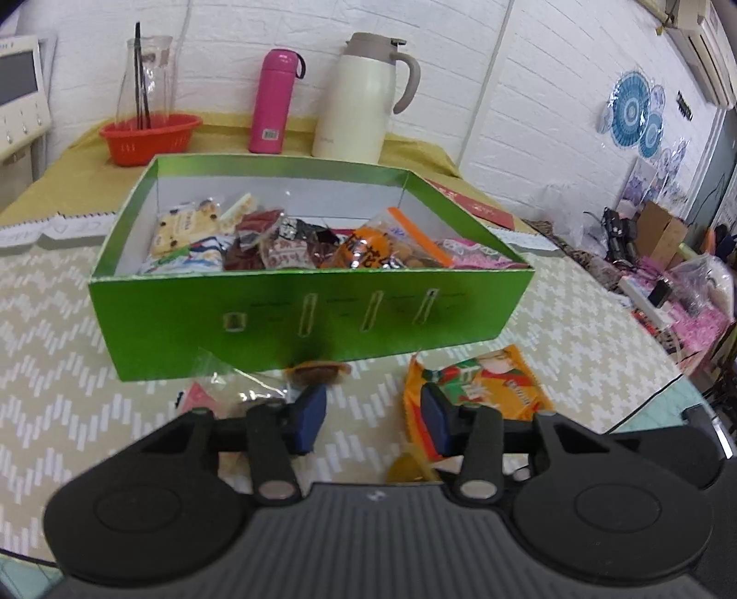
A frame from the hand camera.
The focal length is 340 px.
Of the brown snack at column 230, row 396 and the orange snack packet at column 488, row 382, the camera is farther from the orange snack packet.
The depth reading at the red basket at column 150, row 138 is 36.7 centimeters.
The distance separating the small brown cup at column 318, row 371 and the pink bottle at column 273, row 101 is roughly 52.1 centimeters.
